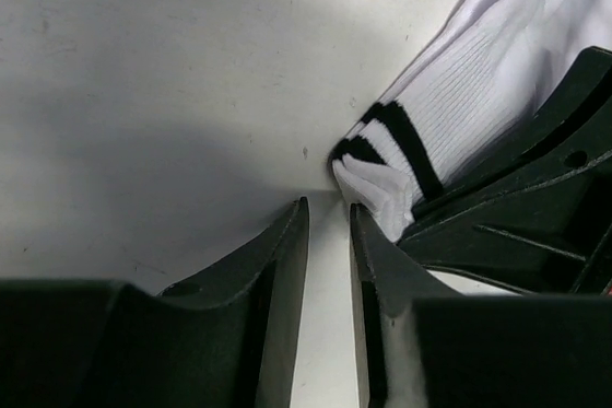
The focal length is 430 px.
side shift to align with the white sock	Right by 11.0 centimeters.
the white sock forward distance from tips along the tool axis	11.7 centimeters.
